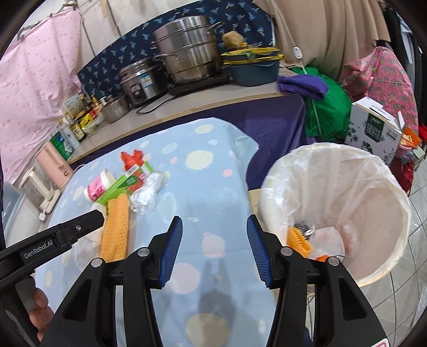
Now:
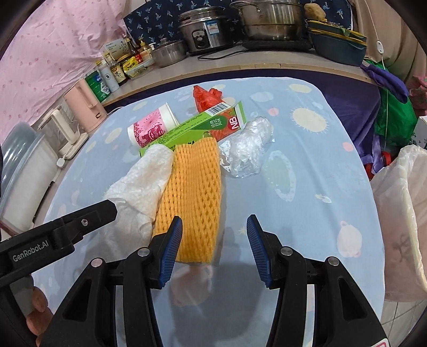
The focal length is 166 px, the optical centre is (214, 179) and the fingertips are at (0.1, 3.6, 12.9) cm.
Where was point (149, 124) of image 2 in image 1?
[96, 186]
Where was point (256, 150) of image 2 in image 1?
[151, 196]
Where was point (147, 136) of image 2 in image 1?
[96, 195]
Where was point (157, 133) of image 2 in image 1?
[100, 192]
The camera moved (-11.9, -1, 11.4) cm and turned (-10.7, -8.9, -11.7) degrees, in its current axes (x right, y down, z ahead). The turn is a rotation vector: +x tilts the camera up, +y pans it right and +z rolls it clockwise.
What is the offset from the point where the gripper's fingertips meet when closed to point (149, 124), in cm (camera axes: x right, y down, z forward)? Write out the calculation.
Same point in image 1: (96, 186)
Lens distortion: too large to triangulate
Estimated depth: about 24.5 cm
Right of the camera: about -10.7 cm
Down from the camera: about -9.0 cm
From the fingertips = (right, down, depth) - fingertips = (-10.7, -9.0, 24.5) - (0.1, 3.6, 12.9) = (-10.8, -12.6, 11.6) cm
Would closing now pinch that exact spot? no
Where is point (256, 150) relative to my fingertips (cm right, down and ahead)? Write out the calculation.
Same point in image 1: (151, 196)
Lens distortion: too large to triangulate
Estimated depth: about 19.2 cm
Right of the camera = (x - centre x) * depth / focal length = (256 - 214) * 19.2 / 166 = 4.9 cm
Down from the camera = (y - centre y) * depth / focal length = (150 - 179) * 19.2 / 166 = -3.4 cm
From the fingertips = (right, down, depth) - fingertips = (4.9, -3.4, 19.2) - (0.1, 3.6, 12.9) = (4.8, -7.0, 6.3) cm
Would closing now pinch that exact spot? no
